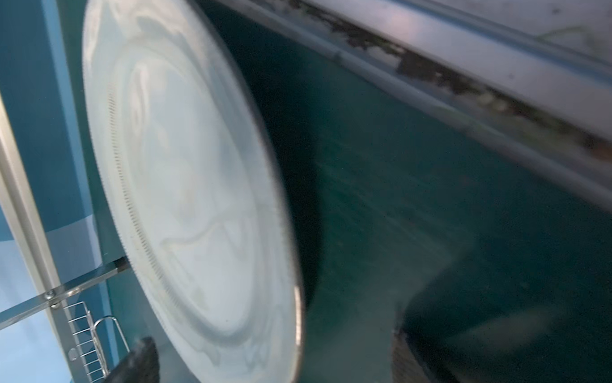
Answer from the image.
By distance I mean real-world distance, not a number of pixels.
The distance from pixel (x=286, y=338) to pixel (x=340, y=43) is 9 centimetres.
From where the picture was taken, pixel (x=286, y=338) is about 11 centimetres away.
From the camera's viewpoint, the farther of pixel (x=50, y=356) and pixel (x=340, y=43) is pixel (x=50, y=356).
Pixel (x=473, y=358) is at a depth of 9 centimetres.
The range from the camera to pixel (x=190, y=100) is 12 centimetres.
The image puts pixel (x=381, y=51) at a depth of 8 centimetres.
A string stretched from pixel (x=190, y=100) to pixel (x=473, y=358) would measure 13 centimetres.
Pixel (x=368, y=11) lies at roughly 8 centimetres from the camera.
